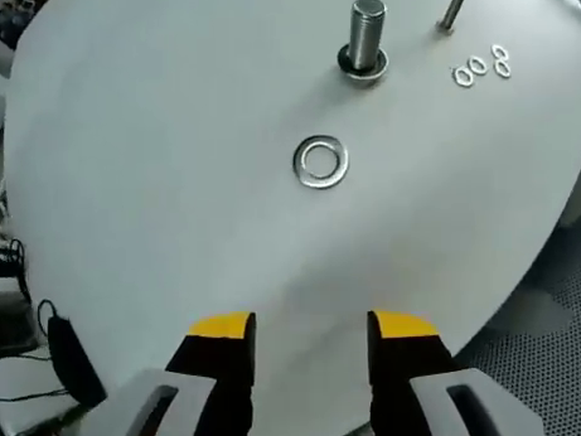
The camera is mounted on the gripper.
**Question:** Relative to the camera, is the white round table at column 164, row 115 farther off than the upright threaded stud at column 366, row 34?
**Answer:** yes

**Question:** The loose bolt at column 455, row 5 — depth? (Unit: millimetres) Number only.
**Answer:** 128

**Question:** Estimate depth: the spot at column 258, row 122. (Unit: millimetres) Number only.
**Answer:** 182

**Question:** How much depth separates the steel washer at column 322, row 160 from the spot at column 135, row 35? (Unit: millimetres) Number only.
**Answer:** 41

